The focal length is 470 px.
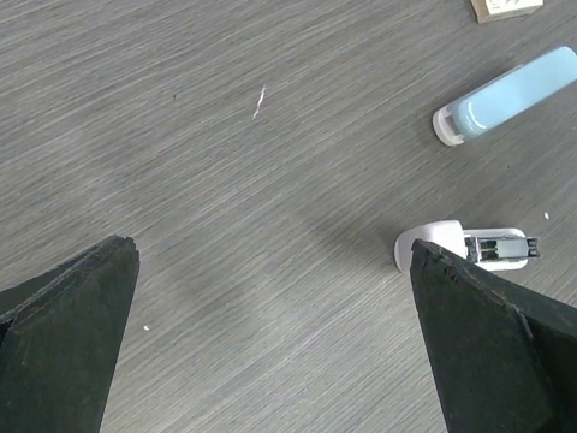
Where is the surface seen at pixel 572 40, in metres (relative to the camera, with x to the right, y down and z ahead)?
(0.245, -0.151, 0.397)

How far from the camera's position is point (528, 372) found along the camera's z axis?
8.2cm

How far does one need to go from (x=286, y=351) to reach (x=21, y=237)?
0.170m

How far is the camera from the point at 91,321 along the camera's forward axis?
4.49 inches

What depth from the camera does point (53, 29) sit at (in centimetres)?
28.1

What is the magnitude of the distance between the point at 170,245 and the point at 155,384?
0.080m

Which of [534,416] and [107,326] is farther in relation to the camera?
[107,326]

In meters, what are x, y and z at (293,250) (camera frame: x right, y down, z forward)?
(0.003, 0.022, 0.308)

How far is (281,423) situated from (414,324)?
10.9cm

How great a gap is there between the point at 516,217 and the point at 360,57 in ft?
0.556

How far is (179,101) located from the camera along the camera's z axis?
29.8 cm

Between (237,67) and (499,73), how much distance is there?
0.694ft

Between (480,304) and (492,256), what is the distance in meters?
0.244

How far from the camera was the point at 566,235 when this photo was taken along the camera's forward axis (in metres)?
0.371

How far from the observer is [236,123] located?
1.007ft

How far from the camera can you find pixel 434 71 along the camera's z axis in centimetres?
35.4

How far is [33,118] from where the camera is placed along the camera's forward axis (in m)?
0.272

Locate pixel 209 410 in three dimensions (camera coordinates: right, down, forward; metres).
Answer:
(-0.047, 0.114, 0.283)

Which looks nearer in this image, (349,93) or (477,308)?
(477,308)

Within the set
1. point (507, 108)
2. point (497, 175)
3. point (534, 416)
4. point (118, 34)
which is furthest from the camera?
point (497, 175)

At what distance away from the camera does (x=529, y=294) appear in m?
0.099

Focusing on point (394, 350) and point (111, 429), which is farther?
point (394, 350)

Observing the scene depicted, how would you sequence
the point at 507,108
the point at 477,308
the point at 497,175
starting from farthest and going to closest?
the point at 497,175
the point at 507,108
the point at 477,308
